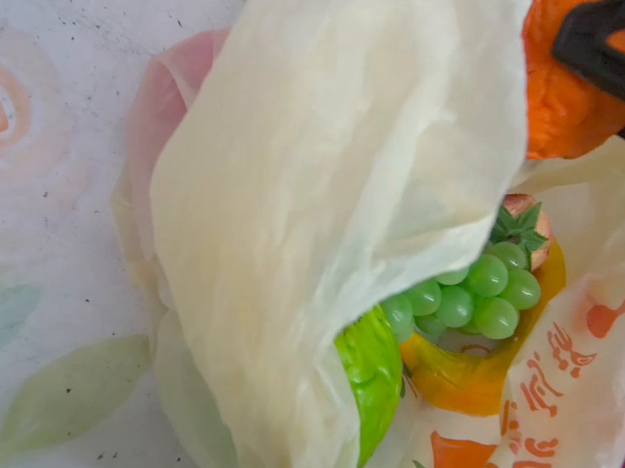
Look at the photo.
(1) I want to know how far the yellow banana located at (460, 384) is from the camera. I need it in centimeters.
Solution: 19.8cm
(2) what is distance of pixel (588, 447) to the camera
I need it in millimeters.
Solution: 161mm
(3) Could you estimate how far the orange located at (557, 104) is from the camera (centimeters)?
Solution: 15.5cm
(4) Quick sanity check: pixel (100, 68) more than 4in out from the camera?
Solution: Yes
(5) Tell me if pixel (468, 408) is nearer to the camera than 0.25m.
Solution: Yes
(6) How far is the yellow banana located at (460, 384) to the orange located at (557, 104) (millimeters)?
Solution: 122mm
